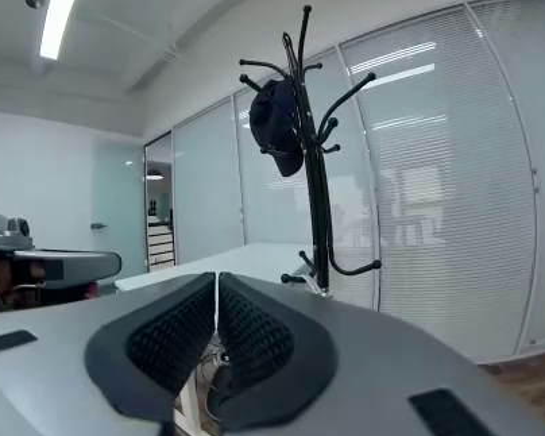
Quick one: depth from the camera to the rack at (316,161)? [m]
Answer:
about 0.496 meters
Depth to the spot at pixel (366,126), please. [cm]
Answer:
about 123.4 centimeters
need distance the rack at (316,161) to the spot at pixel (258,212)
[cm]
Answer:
about 120.0 centimeters
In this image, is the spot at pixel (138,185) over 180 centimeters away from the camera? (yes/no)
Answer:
yes
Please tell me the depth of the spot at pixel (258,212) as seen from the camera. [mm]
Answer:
about 1672 millimeters
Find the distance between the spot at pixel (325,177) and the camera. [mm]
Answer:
about 510 millimeters
